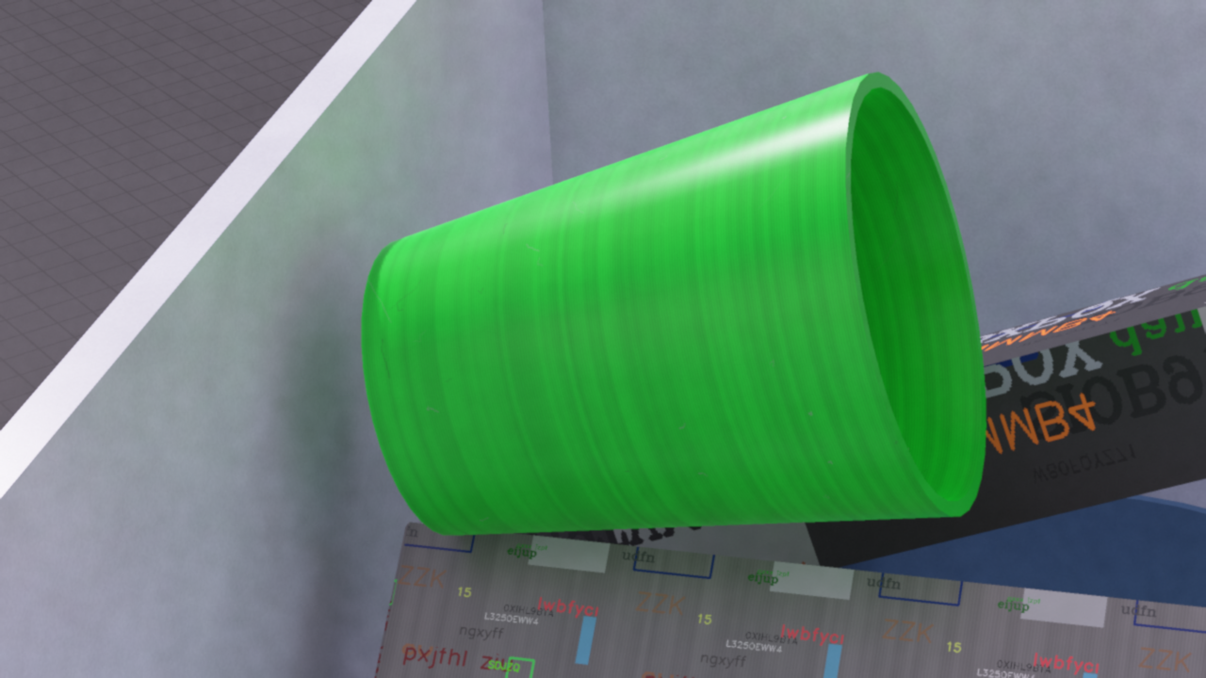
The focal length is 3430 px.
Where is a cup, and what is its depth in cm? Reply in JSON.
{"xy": [692, 336], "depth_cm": 63.6}
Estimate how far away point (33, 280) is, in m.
1.012
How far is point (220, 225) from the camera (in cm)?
64.6
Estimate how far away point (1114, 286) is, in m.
0.828
